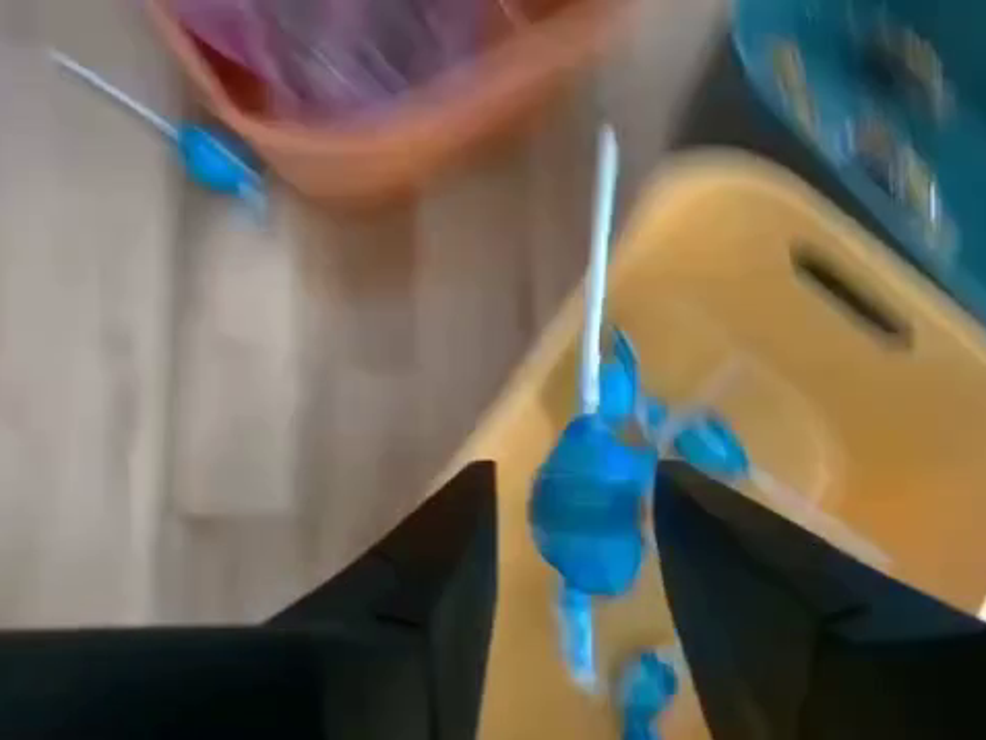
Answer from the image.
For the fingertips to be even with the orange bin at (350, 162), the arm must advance 9.2 cm.
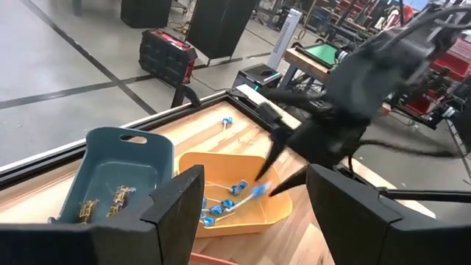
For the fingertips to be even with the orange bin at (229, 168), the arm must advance 34.9 cm.
